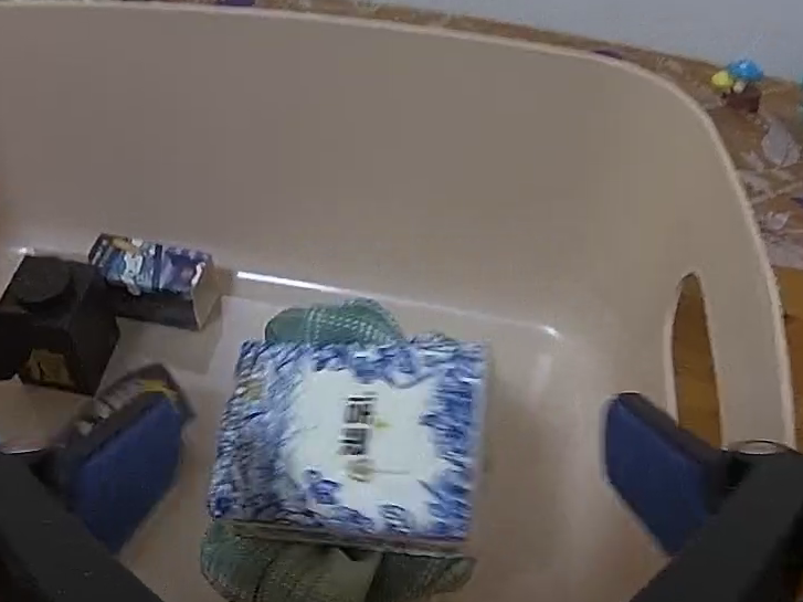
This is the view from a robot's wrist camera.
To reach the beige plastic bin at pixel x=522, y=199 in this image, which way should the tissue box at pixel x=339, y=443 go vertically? up
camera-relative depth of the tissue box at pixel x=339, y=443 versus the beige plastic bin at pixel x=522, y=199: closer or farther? closer
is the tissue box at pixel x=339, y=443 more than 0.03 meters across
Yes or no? yes
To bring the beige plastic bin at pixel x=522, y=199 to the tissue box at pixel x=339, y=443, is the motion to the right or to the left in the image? left
